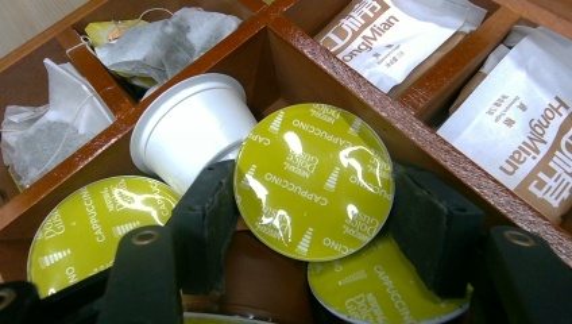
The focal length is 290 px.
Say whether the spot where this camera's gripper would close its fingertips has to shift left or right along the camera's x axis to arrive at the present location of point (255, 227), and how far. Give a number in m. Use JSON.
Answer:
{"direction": "left", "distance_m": 0.017}

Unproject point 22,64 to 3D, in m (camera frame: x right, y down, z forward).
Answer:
(-0.109, -0.040, 0.120)

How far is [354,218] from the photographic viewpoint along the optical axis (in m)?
0.079

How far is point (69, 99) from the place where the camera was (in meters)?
0.122

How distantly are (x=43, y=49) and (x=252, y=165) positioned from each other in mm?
110

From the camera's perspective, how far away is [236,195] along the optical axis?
8.4 cm

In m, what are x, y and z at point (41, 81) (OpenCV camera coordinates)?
(-0.107, -0.035, 0.128)

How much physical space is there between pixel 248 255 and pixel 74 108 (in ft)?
0.331

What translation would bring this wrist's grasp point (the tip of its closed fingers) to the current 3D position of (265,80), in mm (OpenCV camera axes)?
(-18, -43, 18)

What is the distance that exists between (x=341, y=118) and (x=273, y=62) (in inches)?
2.17

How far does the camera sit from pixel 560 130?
3.85 inches

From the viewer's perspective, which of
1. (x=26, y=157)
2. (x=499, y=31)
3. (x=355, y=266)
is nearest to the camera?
(x=355, y=266)

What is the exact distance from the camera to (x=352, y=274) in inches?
3.11

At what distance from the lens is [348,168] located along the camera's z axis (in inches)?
3.19

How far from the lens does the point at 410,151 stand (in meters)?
0.087

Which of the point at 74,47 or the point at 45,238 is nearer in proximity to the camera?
the point at 45,238

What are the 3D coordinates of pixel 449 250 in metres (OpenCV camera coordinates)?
(0.036, 0.020, 0.064)

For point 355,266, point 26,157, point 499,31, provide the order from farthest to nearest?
point 26,157
point 499,31
point 355,266

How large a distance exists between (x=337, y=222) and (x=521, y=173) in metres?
0.064

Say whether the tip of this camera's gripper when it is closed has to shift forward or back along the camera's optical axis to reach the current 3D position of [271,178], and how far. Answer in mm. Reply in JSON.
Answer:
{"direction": "back", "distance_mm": 30}

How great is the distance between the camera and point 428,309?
0.220 feet

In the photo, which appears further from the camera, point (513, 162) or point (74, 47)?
point (74, 47)

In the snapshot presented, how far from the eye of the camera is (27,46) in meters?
0.120

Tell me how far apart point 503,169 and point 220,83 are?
0.100m

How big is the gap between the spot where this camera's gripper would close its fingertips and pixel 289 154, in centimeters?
3.1
